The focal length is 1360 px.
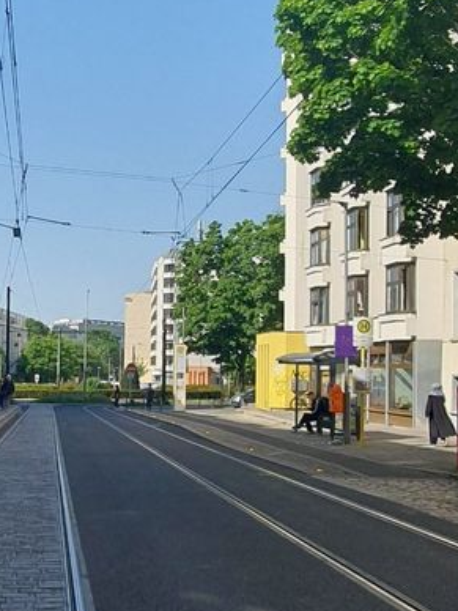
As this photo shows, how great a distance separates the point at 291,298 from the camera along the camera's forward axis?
69461mm

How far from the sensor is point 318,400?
1677 inches

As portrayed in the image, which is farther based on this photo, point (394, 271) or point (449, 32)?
point (394, 271)

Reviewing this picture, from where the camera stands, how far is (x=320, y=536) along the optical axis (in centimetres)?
1402

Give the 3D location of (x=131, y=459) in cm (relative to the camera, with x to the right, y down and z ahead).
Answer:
(-190, 296, 2677)

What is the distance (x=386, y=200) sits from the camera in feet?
174

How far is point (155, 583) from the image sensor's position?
34.5 feet

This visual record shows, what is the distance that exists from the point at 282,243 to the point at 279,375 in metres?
11.7

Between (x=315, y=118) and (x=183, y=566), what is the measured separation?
1264cm

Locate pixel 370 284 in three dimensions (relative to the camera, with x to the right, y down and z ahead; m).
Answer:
(5.64, -0.88, 54.94)

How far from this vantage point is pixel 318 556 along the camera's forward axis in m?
12.3

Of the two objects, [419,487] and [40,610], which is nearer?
[40,610]

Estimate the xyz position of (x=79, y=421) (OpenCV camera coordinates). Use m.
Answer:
(-5.56, 4.27, 50.91)

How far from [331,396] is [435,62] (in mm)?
19342

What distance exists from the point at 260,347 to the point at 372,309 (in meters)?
17.3

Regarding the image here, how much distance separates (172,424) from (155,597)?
130 ft

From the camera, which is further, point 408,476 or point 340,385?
point 340,385

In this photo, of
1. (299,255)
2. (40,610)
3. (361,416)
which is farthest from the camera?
(299,255)

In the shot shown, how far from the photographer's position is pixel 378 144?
22984 millimetres

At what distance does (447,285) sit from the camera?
4444 centimetres

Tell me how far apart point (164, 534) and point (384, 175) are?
1153 centimetres

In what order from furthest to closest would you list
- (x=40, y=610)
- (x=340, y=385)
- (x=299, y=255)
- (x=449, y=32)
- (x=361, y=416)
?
(x=299, y=255)
(x=340, y=385)
(x=361, y=416)
(x=449, y=32)
(x=40, y=610)

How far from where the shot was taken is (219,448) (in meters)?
32.9
